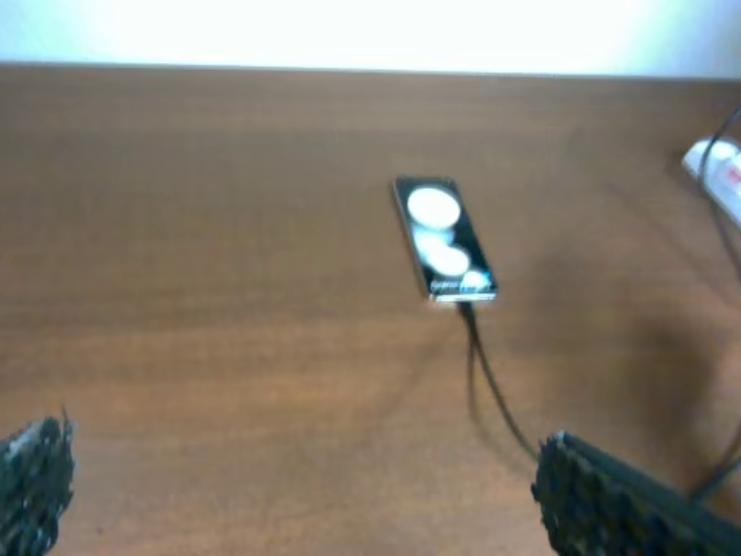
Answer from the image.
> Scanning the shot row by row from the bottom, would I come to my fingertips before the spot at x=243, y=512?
no
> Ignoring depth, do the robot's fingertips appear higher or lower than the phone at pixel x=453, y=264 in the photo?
lower
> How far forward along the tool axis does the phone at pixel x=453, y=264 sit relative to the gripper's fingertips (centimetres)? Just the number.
36.5
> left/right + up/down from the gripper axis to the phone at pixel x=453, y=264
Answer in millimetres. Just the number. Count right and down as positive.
(132, 127)
